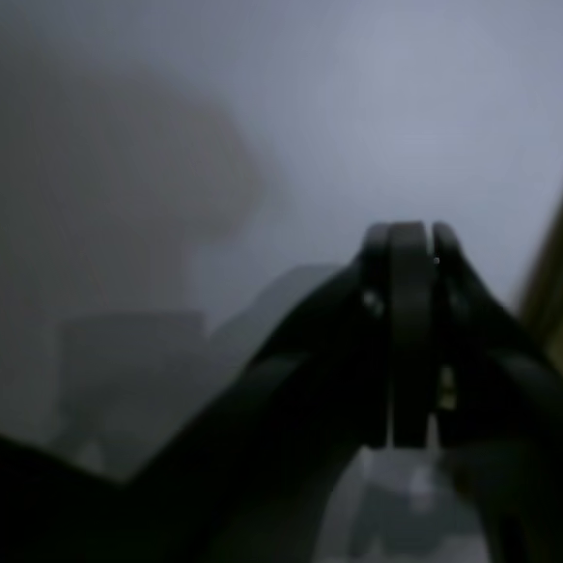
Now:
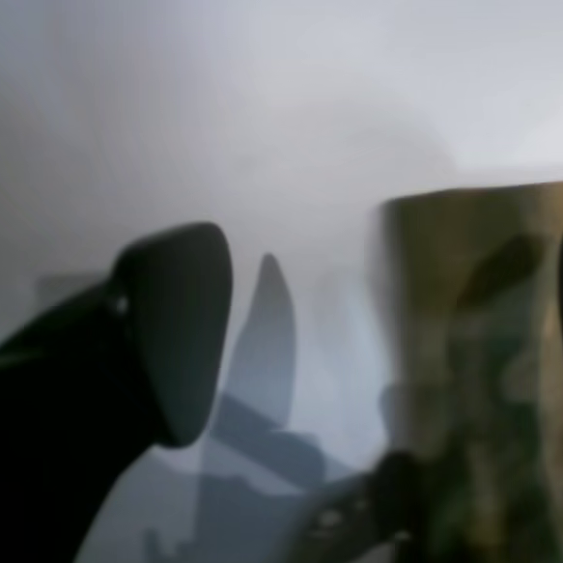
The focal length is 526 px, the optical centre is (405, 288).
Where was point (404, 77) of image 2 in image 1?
out of view
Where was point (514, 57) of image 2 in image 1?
out of view
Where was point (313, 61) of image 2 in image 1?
out of view
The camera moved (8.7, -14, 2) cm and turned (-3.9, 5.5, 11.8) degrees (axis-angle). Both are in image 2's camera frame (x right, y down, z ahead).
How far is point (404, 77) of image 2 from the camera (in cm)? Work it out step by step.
Same point in image 1: out of view, so can't triangulate
Depth ≈ 13.5 cm
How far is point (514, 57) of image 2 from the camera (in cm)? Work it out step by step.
Same point in image 1: out of view, so can't triangulate
Depth ≈ 13.5 cm
